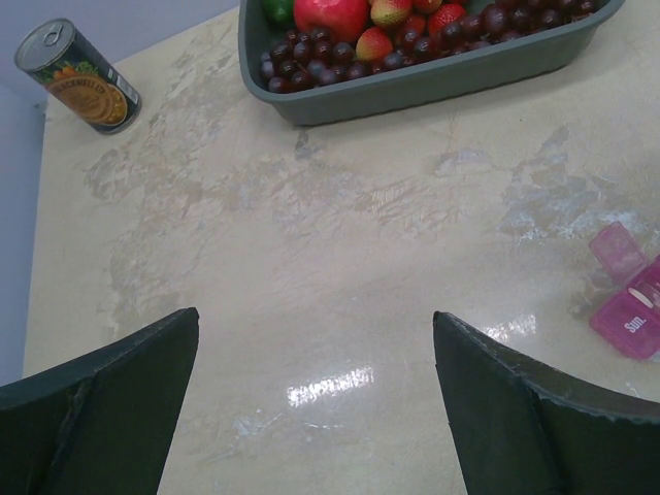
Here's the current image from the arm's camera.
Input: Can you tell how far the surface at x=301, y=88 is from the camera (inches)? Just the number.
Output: 15.2
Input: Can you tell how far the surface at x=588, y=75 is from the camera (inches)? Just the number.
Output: 14.4
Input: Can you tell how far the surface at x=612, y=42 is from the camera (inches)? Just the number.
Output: 14.6
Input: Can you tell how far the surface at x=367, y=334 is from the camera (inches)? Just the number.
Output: 13.0
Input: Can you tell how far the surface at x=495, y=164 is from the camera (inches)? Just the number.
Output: 14.0
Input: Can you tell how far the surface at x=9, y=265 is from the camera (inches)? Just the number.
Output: 18.0
